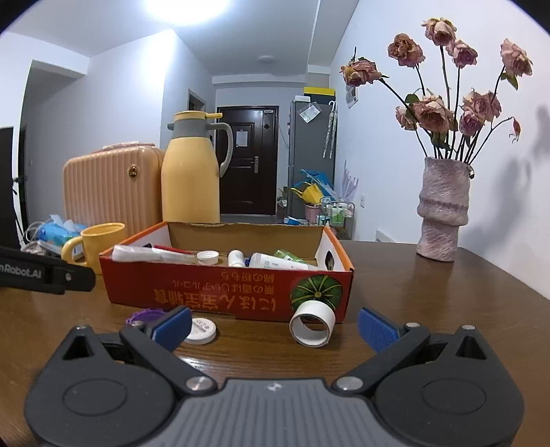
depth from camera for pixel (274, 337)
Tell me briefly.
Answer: Measured from the camera, pixel (274, 337) is 27 cm away.
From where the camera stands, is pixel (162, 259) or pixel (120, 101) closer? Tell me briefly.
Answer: Comparing pixel (162, 259) and pixel (120, 101), the smaller distance from the camera belongs to pixel (162, 259).
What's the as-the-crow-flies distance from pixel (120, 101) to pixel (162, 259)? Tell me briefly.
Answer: Between pixel (120, 101) and pixel (162, 259), the distance is 314 cm.
